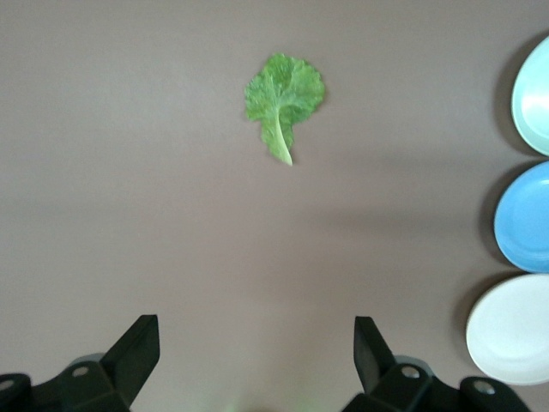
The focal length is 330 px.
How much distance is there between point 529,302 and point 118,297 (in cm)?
77.5

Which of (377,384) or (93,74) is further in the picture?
(93,74)

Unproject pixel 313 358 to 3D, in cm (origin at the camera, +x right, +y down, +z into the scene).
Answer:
(7.2, 29.6, 66.0)

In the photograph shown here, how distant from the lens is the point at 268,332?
0.650 metres

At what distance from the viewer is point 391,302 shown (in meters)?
0.626

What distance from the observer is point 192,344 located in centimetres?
66.2

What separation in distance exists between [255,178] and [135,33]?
0.992ft

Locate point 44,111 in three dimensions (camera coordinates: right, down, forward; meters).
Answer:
(-0.400, -0.169, 0.565)

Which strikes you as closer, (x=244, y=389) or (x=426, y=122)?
(x=426, y=122)

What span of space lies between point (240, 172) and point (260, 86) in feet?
0.481

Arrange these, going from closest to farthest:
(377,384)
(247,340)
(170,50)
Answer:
(377,384) < (170,50) < (247,340)

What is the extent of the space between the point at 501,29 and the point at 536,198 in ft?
0.923

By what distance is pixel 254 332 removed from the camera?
65.1 cm

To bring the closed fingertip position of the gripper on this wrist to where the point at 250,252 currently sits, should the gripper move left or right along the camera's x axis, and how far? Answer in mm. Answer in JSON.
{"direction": "left", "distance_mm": 40}

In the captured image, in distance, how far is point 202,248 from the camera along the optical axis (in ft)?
2.012

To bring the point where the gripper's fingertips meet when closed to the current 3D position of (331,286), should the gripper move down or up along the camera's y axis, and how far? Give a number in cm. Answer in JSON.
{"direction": "down", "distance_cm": 8.1}

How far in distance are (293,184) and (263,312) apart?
25.3cm

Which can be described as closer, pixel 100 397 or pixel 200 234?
pixel 100 397

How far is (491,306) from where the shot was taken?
61.0 centimetres

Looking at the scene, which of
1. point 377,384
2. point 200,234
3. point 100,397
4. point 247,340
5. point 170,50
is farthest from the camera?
point 247,340

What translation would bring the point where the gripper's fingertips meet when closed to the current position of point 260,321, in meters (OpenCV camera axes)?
(-0.022, 0.155, 0.481)

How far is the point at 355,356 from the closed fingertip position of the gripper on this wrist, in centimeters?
4.8

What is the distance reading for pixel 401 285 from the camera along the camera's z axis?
61.7cm

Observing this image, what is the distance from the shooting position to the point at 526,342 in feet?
2.059

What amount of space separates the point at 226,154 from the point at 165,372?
46.8 centimetres

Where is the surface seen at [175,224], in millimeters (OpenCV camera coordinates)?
(-185, 27, 604)

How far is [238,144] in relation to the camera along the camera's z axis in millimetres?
567
